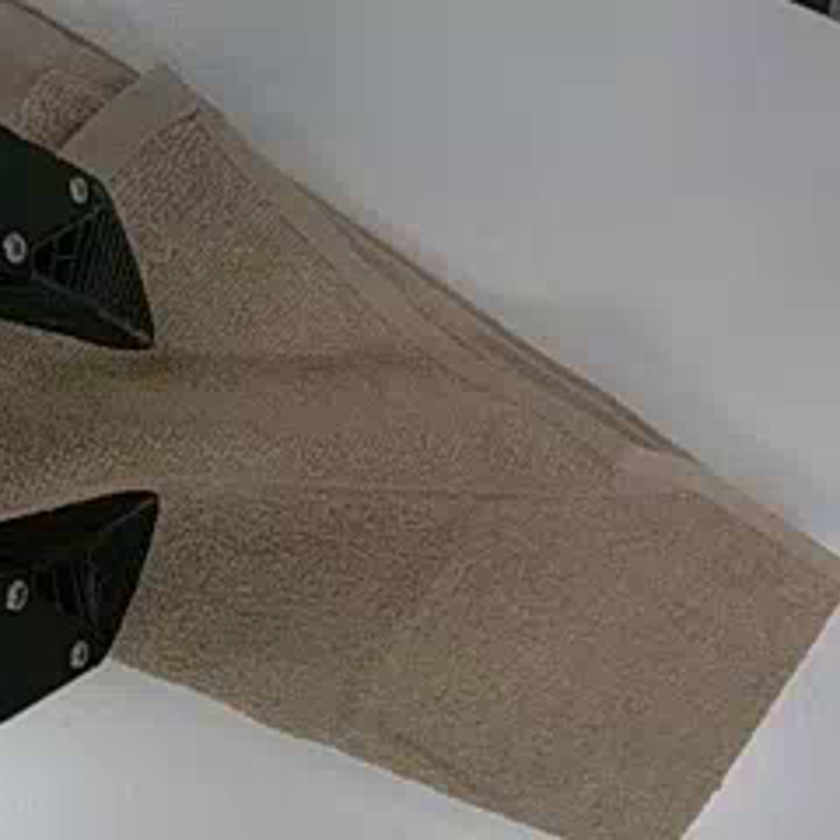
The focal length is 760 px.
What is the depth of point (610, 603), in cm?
32.2
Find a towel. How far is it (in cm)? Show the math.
Location: (505, 579)
Opposite edges: (214, 694), (411, 272)
Span in pixels = √((411 - 214)² + (694 - 272)²) = 466 px
Actual span ≈ 17.3 cm
Distance from the camera = focal length · actual span / span in pixels = 760 · 17.3 / 466 = 28.2 cm
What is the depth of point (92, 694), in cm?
28.6
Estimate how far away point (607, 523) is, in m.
0.313
